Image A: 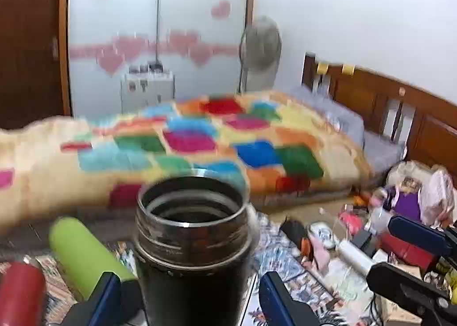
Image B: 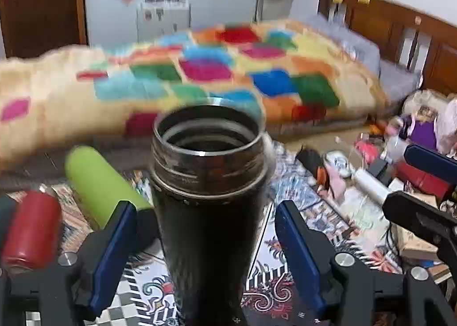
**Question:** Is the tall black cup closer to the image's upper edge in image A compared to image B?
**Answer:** no

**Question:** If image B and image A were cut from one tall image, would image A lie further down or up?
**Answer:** up

